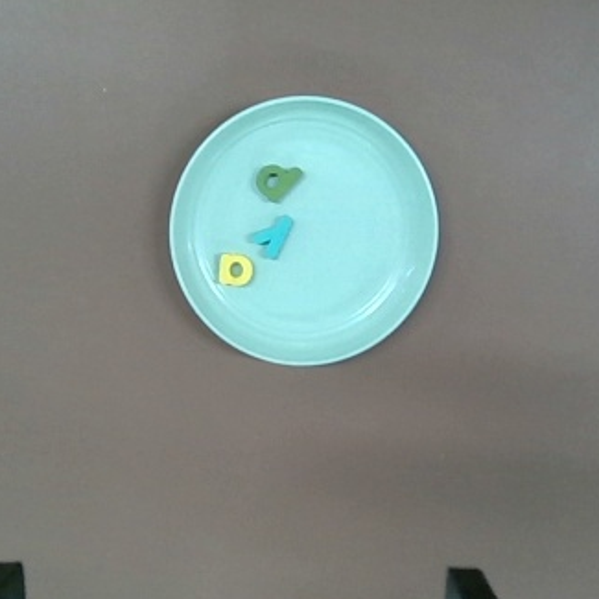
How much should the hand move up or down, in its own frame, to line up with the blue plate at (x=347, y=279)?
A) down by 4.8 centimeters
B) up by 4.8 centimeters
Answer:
B
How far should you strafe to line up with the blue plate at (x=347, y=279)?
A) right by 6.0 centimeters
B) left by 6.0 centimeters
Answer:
A
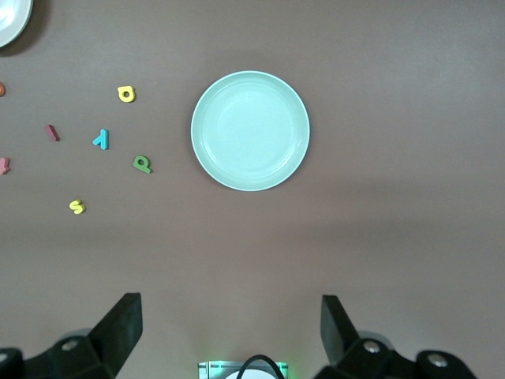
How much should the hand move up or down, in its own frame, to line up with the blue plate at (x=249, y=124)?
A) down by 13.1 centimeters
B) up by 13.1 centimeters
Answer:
B
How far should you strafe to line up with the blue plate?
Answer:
right by 0.6 centimeters
